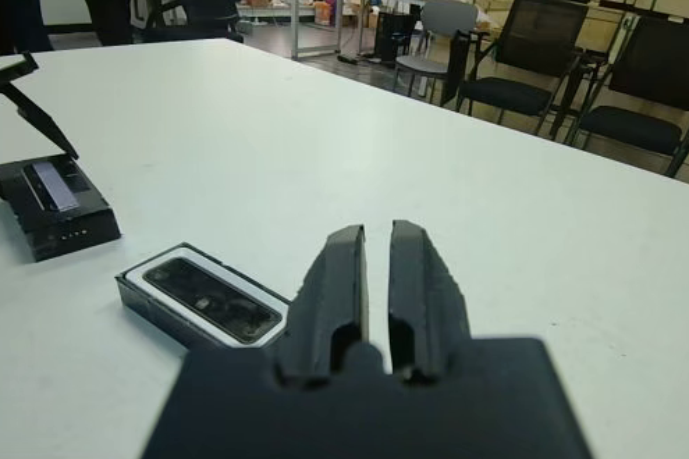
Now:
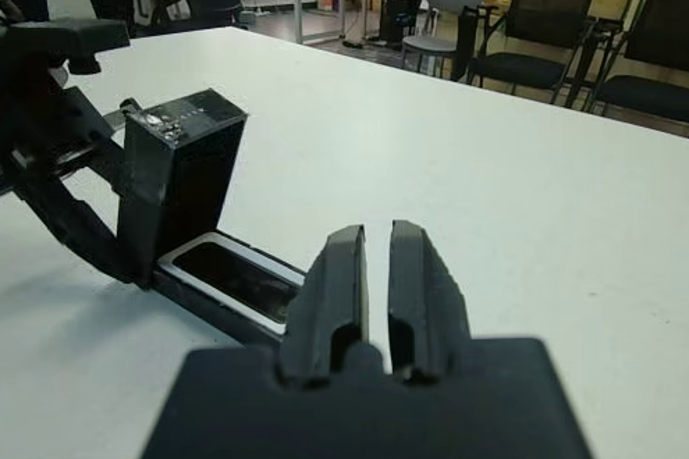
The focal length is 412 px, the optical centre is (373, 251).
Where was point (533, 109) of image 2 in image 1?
[517, 139]
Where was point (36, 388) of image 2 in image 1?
out of view
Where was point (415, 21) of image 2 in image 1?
[409, 41]
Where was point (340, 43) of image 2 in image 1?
[335, 58]
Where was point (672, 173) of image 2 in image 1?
[643, 207]
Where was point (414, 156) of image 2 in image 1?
[395, 179]
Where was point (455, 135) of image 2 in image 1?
[437, 160]
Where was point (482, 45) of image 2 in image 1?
[472, 69]
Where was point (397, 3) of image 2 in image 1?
[392, 22]
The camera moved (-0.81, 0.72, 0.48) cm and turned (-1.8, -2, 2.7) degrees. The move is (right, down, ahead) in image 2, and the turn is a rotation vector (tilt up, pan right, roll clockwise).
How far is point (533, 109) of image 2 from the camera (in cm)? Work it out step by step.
Same point in image 1: (517, 139)
Lens distortion: small
Without the rotation = (517, 139) rotated by (1.8, 2, -2.7) degrees = (529, 116)
Shift in y = 116 - 109 = 7 px, too small to triangulate
Estimated depth ~ 58.1 cm
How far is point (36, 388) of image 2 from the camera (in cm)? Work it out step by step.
Same point in image 1: out of view, so can't triangulate
Estimated depth ~ 19.6 cm
